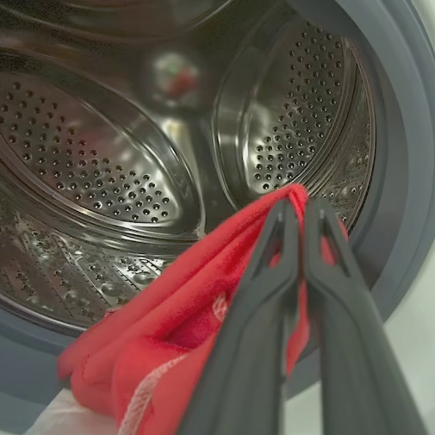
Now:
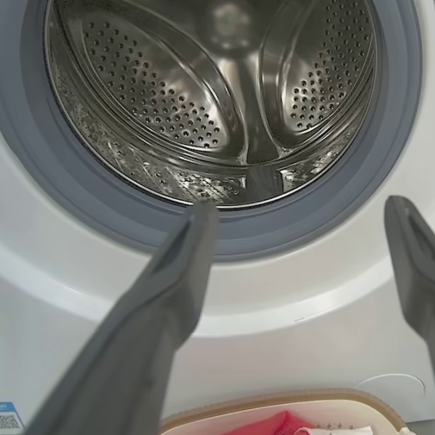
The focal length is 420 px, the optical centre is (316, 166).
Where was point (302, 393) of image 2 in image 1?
out of view
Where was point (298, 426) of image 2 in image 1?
out of view
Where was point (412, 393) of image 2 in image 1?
out of view
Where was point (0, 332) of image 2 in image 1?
out of view
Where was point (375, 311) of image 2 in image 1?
out of view
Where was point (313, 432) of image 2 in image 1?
out of view
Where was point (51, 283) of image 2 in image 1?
out of view
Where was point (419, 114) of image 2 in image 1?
out of view
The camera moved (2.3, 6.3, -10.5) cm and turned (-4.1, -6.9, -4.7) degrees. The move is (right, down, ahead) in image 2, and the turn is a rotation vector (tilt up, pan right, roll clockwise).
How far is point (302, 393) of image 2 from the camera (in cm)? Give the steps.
Same point in image 1: out of view, so can't triangulate
Depth by eye ≈ 45.6 cm
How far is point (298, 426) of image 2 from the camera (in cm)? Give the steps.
Same point in image 1: out of view, so can't triangulate
Depth by eye ≈ 44.8 cm
